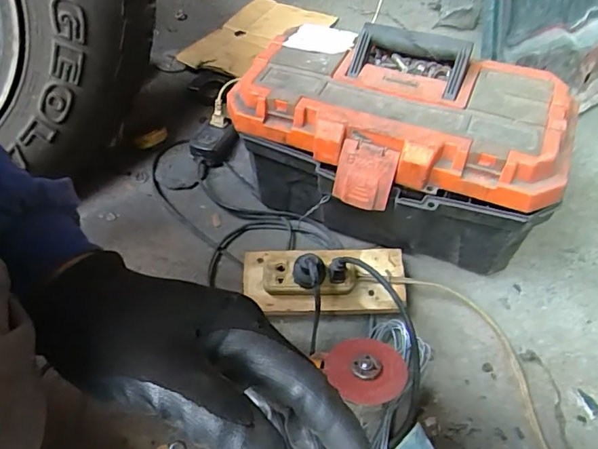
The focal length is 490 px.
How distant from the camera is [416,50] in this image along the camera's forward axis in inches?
22.82

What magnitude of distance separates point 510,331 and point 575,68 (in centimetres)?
45.7

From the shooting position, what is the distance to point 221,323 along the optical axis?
23.8 centimetres

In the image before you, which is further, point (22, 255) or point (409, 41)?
point (409, 41)

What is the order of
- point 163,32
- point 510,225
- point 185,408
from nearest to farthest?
point 185,408
point 510,225
point 163,32

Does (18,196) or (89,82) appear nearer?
(18,196)

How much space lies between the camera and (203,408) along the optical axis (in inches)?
8.03

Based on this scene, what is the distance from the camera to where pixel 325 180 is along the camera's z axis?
22.13 inches

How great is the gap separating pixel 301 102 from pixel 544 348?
40.5cm

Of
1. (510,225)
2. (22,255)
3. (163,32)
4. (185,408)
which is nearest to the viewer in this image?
(185,408)

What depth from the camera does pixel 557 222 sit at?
0.687 meters

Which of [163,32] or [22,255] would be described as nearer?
[22,255]

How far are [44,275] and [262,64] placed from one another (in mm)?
433

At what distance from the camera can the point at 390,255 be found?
2.036 ft

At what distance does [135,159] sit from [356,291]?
1.420ft

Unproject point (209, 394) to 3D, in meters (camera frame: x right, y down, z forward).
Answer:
(-0.039, 0.073, 0.208)

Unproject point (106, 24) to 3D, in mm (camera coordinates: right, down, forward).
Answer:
(-227, -236, 575)

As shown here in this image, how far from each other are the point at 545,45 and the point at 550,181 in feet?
1.168

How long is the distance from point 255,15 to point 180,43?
17.2cm

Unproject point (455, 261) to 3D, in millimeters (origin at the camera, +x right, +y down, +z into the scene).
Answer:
(208, 49, 643)

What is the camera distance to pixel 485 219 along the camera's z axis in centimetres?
52.4

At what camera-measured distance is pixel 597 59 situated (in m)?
0.779

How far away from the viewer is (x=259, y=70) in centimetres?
59.0
